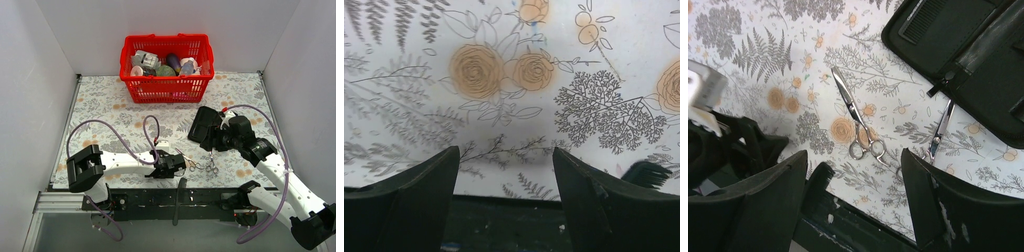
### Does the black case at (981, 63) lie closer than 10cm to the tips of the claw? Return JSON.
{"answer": false}

